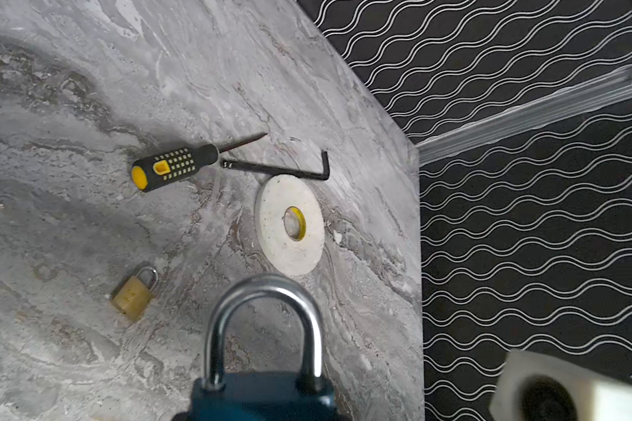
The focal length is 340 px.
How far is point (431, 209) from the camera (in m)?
0.787
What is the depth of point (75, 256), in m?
0.255
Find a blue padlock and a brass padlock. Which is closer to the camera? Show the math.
Blue padlock: at (261, 419), depth ~ 8.4 cm
Brass padlock: at (132, 298), depth ~ 27.1 cm
Depths: 8.4 < 27.1
Closer: blue padlock
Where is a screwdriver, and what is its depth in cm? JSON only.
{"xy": [156, 170], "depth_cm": 28.2}
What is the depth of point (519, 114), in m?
0.692
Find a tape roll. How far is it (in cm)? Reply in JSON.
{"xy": [292, 249], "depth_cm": 41.7}
